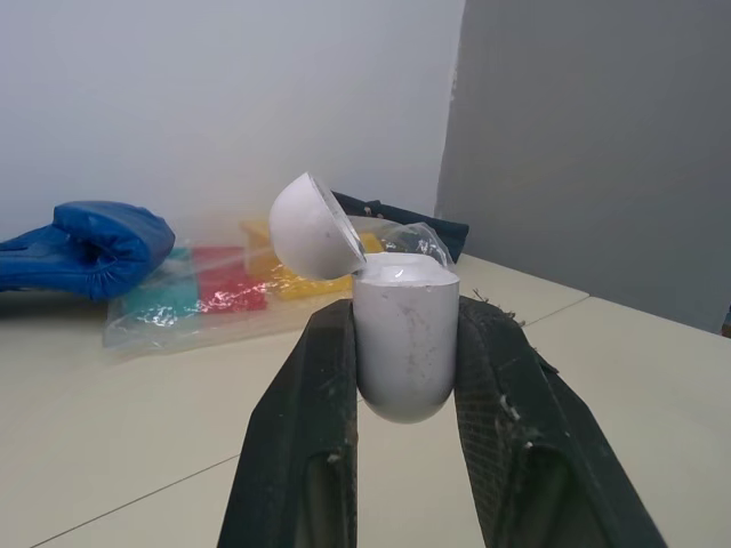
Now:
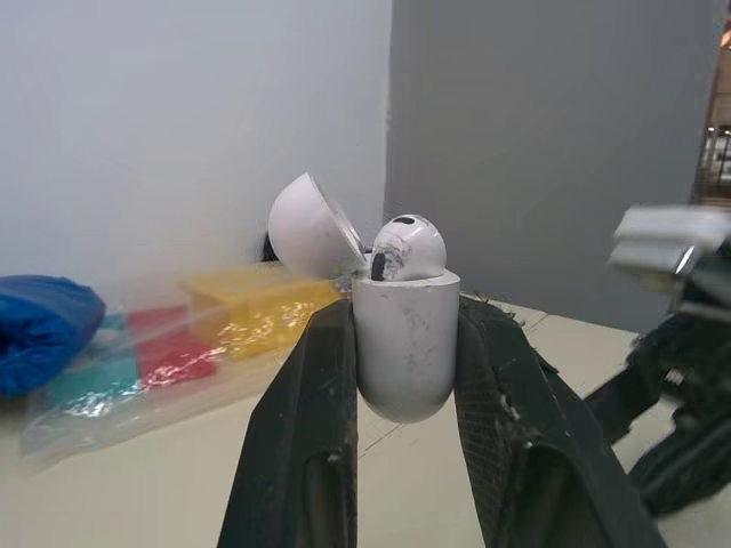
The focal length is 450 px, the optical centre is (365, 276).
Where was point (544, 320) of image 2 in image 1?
[585, 299]
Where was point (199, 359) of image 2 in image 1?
[252, 289]
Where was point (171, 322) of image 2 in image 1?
[231, 257]
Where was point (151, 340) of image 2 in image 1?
[212, 270]
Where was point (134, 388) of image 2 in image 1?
[195, 307]
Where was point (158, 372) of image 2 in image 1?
[216, 296]
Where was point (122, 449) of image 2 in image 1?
[182, 356]
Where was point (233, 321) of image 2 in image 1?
hidden
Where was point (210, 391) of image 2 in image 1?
[260, 319]
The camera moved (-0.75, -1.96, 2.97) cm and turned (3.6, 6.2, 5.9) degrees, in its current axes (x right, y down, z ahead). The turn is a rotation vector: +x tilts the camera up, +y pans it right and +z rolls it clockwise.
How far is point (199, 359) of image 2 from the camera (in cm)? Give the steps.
Match in image 1: (252, 289)
Lens distortion: small
Corrected for the turn = (252, 289) rotated by (-3.6, -6.2, -5.9) degrees = (202, 333)
Disparity in y = 333 - 359 = -26 px
Pixels from centre = 333 - 276 = 57 px
Depth = (focal length × move down - pixels from centre × move ahead) / disparity = (450 × (-1.96) - 57 × 2.97) / (-26) = (-882 - 169.29) / (-26) = -1051.29 / (-26) = 40.4 cm
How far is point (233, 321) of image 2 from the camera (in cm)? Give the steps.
Match in image 1: hidden, so can't triangulate
Depth ≈ 43.8 cm
